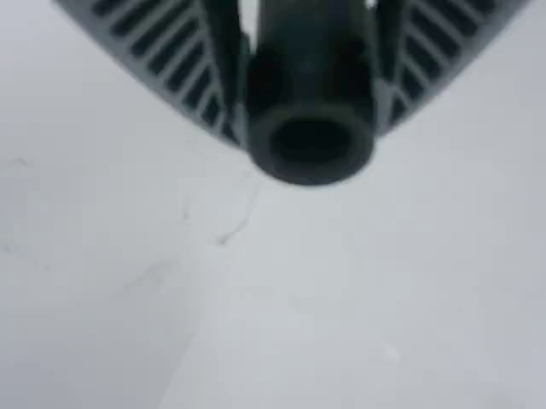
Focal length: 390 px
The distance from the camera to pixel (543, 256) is 18.2 cm.
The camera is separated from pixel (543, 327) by 20.7 cm.
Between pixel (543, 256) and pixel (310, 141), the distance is 15.6 cm.
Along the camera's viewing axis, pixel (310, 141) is 9.0 cm out.
